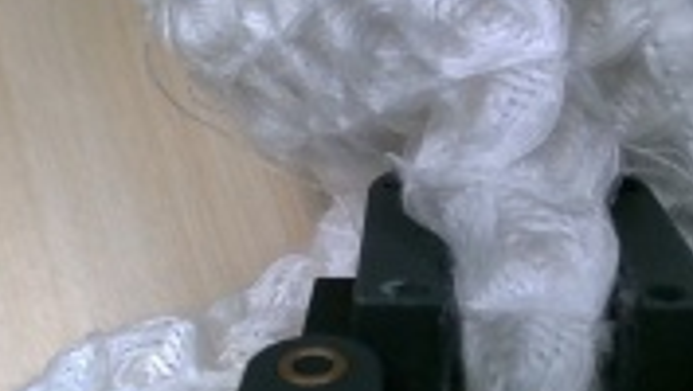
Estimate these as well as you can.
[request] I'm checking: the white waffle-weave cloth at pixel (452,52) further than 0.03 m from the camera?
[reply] yes
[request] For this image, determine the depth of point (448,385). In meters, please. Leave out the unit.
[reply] 0.078
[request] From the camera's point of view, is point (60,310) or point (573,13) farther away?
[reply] point (60,310)
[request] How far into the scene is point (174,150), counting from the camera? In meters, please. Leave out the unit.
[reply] 0.173
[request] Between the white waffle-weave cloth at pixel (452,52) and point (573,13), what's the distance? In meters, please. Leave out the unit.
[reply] 0.012
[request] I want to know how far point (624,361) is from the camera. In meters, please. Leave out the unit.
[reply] 0.075
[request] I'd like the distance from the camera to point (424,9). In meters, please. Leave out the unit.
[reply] 0.079
